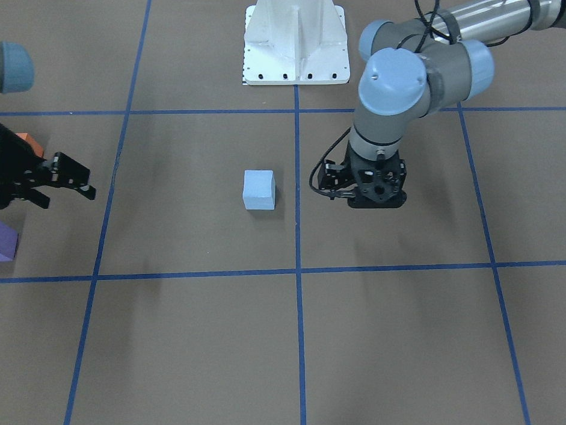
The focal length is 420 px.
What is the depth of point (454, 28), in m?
0.65
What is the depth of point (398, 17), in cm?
113.9
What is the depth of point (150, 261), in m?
0.83
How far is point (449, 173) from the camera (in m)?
0.95
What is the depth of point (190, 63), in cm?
104.4
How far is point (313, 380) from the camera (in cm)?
75.0
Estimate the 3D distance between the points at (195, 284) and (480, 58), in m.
0.63
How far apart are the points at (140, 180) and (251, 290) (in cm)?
35.3
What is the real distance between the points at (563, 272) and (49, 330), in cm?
100.8
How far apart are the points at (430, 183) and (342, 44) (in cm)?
43.7
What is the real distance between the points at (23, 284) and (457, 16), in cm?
91.6
